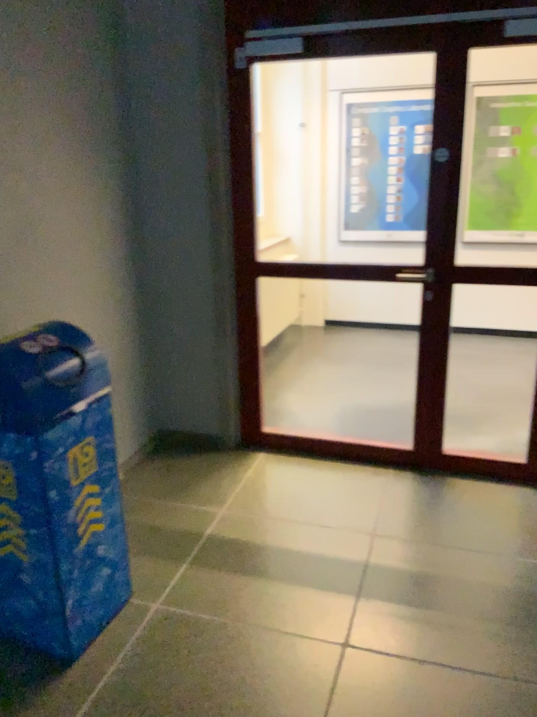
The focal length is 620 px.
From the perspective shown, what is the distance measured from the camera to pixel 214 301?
339 cm

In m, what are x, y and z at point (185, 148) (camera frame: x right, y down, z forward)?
(-0.43, -1.09, 3.19)

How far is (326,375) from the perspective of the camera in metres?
4.86

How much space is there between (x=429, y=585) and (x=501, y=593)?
265 millimetres

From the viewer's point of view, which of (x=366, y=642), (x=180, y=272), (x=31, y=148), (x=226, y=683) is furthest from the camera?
(x=180, y=272)

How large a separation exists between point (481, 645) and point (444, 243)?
1746 mm

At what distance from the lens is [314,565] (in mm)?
2569

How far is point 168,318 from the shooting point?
138 inches

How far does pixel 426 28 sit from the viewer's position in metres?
2.69

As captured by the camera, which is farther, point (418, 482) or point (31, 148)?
point (418, 482)

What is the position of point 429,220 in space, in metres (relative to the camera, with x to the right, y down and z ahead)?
(0.78, -0.66, 2.96)

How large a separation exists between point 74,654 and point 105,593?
0.69 feet

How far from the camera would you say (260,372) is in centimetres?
474

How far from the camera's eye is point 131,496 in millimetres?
3121

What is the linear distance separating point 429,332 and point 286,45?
1.54 metres

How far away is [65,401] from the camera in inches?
74.8

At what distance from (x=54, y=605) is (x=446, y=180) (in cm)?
239

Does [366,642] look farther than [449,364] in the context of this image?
No

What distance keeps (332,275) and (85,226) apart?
50.6 inches

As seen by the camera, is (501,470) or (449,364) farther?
(449,364)

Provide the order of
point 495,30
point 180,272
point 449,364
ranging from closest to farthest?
point 495,30 < point 180,272 < point 449,364

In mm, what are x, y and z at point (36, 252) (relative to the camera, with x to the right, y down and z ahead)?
(-952, -436, 2529)

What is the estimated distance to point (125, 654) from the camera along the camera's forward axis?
2.13 m
